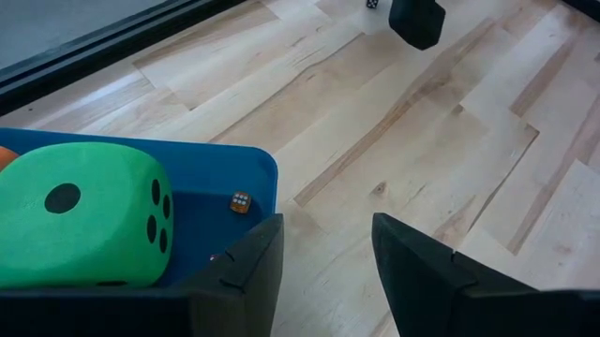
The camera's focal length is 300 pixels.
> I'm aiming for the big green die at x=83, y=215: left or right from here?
left
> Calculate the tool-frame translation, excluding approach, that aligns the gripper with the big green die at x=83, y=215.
left: 13cm; down: 2cm
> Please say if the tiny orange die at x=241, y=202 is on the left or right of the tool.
left
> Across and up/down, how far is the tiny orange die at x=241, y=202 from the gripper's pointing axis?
left: 6cm; down: 5cm
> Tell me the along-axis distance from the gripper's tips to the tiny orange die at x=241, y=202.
13cm
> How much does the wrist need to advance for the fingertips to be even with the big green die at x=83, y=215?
5cm
